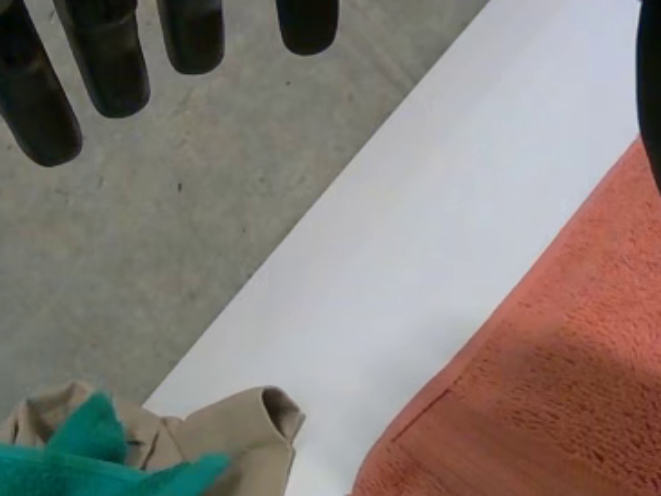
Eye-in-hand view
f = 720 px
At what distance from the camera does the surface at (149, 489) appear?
The surface at (149, 489) sits about 328 millimeters away.

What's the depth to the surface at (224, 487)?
The depth is 358 millimeters.

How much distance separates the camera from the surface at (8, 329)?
I'd say 598 millimeters.

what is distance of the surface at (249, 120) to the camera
634 millimeters, roughly.

